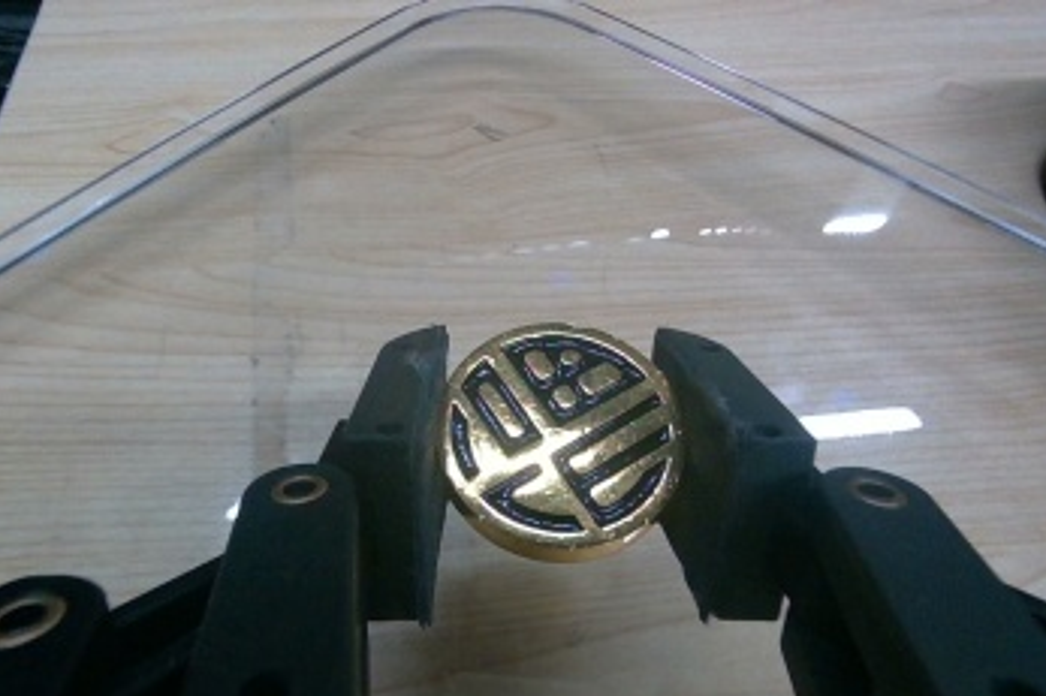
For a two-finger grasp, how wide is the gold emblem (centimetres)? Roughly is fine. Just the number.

3

